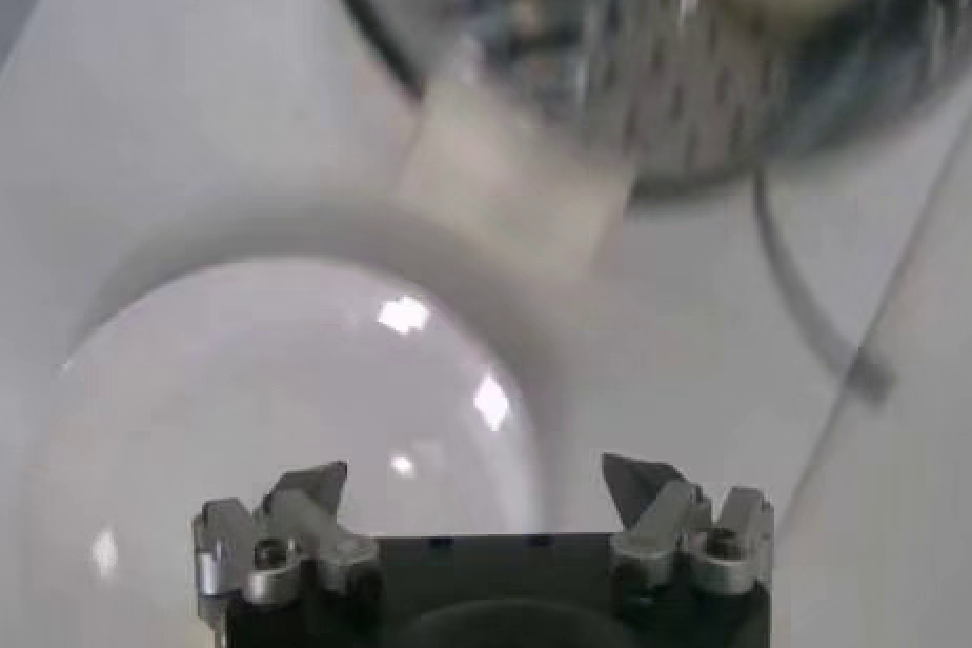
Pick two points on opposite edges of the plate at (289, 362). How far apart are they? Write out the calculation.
Real span: about 30.4 cm
Edges: (23, 579), (478, 341)
Apparent span = sqrt((478 - 23)^2 + (579 - 341)^2) = 513 px
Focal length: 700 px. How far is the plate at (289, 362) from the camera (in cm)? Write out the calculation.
Distance from the camera = focal length * real span / apparent span = 700 * 30.4 / 513 = 41.5 cm
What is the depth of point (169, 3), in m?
0.412
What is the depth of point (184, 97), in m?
0.416
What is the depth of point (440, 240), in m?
0.449
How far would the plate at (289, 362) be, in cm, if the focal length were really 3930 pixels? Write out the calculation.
Distance from the camera = focal length * real span / apparent span = 3930 * 30.4 / 513 = 232.9 cm
